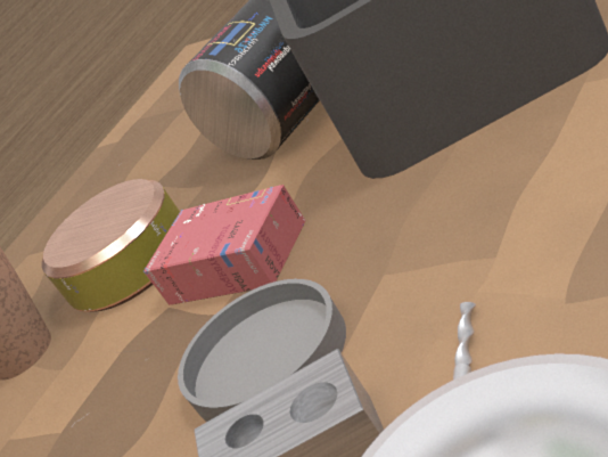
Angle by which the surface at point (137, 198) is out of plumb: 90°
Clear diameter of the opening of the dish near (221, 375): 7 cm
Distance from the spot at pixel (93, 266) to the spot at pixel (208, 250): 8 cm
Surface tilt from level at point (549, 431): 53°
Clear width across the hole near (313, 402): 2 cm
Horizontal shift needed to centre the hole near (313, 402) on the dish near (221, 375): 8 cm
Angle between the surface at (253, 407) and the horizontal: 0°
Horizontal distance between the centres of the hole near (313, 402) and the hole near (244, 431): 3 cm
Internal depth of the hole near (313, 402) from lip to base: 1 cm
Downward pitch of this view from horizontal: 28°
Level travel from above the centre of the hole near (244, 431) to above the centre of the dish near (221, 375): 8 cm
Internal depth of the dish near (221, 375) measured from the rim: 1 cm
